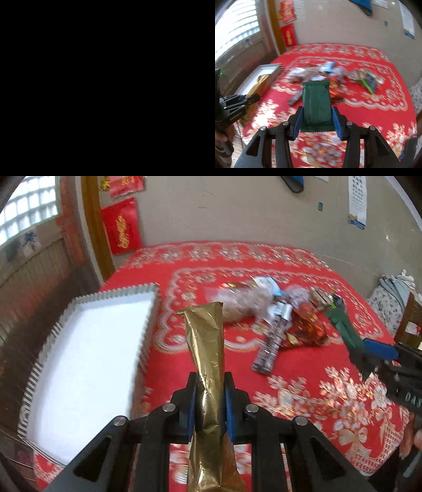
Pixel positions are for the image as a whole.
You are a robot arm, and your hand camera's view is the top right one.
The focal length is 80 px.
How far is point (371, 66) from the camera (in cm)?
31.4
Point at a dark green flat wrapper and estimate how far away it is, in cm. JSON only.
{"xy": [316, 102], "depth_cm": 12.0}
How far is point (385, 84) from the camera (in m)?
0.22
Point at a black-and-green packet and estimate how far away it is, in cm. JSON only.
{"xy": [369, 83], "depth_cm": 21.0}
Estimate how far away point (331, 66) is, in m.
0.31
